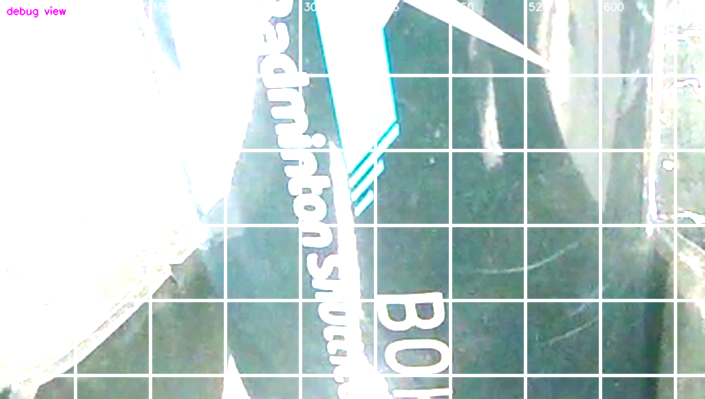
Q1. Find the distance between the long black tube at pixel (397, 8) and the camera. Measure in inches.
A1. 3.2 inches

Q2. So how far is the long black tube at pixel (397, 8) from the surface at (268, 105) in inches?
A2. 0.7 inches

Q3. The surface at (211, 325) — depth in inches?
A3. 5.3 inches

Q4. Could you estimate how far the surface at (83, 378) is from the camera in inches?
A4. 3.6 inches

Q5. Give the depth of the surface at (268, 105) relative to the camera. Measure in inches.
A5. 3.5 inches

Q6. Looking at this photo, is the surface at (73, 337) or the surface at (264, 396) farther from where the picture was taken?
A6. the surface at (264, 396)

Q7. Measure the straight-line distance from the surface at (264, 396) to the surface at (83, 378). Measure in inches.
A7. 1.3 inches

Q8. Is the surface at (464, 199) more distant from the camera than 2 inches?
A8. yes

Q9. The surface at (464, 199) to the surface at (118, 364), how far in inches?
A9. 1.7 inches

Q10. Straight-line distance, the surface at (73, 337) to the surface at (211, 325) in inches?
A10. 1.6 inches

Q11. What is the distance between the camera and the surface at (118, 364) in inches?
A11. 4.0 inches

